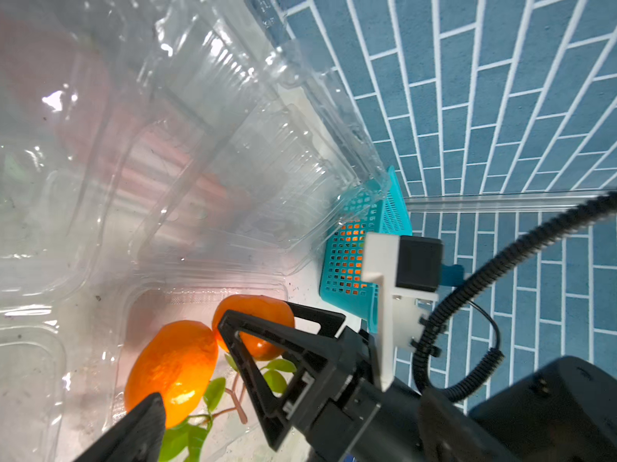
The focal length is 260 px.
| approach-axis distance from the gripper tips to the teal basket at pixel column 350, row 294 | 28.0 centimeters. |
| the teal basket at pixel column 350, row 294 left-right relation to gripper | Right. |
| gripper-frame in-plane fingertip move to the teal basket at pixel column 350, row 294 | Right: 9.4 centimeters; down: 16.8 centimeters. |
